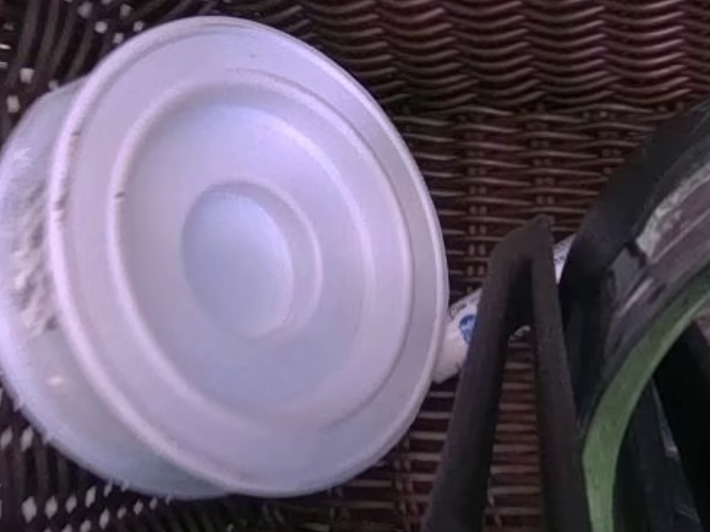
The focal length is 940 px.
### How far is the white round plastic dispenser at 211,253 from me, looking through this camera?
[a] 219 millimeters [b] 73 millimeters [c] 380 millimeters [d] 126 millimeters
[a] 219 millimeters

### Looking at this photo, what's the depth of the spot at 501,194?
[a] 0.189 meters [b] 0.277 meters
[b] 0.277 meters

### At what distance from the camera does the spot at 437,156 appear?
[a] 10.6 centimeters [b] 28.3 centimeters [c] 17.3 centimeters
[b] 28.3 centimeters

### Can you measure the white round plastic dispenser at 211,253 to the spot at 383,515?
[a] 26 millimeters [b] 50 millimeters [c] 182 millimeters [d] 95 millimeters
[d] 95 millimeters

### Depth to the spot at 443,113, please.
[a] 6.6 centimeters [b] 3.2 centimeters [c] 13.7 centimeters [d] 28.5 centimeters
[d] 28.5 centimeters

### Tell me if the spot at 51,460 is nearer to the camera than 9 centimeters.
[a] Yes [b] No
[b] No

